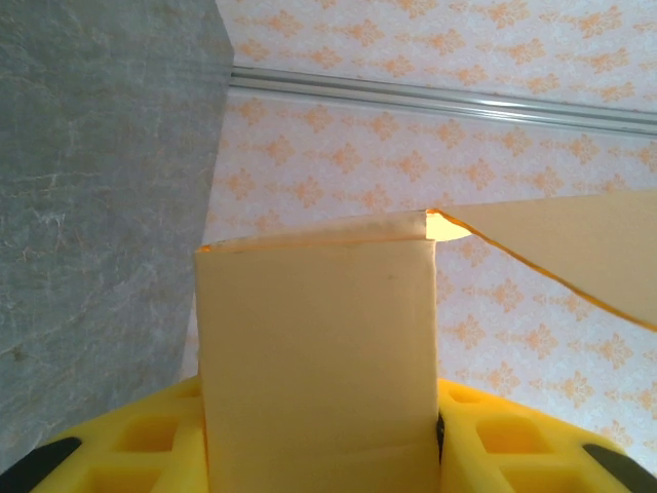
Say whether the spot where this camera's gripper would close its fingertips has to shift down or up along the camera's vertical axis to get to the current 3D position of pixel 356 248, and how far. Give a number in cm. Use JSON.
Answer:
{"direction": "up", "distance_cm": 3.5}

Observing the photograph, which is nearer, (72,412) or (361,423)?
(361,423)

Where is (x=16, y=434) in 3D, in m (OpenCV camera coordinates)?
(-0.225, 0.138, 0.294)

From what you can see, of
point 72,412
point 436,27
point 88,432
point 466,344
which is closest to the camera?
point 88,432

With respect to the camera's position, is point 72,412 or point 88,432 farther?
point 72,412

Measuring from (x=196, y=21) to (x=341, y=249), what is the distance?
56.9 cm

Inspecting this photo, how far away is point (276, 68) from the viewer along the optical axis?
28.83 inches

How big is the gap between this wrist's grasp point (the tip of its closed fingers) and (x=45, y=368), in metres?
0.32

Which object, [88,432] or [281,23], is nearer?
[88,432]

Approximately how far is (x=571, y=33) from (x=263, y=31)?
451 mm

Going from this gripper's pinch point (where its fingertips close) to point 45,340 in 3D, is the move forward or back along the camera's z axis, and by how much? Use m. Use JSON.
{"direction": "forward", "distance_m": 0.219}

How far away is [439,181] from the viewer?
73.0 centimetres

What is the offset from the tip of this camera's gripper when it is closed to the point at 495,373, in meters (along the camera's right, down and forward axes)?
(0.290, 0.179, 0.587)

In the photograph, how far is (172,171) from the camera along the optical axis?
0.51 m

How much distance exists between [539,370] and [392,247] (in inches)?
29.10

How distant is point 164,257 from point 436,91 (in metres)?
0.55

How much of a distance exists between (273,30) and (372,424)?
681mm

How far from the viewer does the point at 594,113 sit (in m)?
0.72

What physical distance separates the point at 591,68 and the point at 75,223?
28.93 inches

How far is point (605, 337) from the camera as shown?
2.251 feet

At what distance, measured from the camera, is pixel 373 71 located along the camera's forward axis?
2.310 ft

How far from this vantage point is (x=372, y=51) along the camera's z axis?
65.3 centimetres

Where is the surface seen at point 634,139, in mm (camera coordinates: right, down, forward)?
(574, -200, 738)

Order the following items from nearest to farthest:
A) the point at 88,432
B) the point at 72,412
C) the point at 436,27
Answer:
the point at 88,432 < the point at 72,412 < the point at 436,27

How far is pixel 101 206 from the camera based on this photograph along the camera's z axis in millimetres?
365

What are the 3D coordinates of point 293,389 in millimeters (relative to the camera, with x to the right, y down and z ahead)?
(-5, 23, 66)

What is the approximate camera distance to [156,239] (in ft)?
1.60
